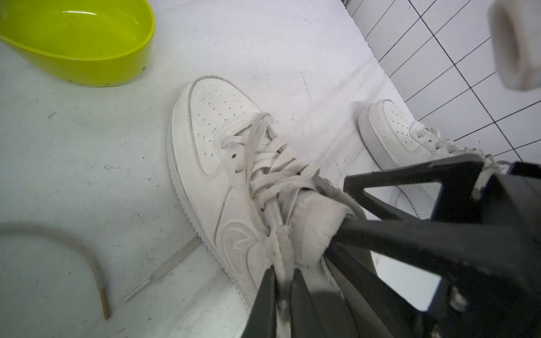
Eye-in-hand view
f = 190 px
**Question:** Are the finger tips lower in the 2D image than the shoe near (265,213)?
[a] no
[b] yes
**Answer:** [b]

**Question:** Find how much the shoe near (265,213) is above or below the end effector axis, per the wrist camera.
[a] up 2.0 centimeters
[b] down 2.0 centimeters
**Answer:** [a]

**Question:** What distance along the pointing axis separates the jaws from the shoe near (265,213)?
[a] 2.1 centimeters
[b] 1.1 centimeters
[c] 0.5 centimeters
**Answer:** [a]

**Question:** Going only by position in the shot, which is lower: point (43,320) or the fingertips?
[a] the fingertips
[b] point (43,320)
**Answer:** [b]

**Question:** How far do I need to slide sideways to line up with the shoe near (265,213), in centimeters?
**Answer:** left 0.7 centimeters

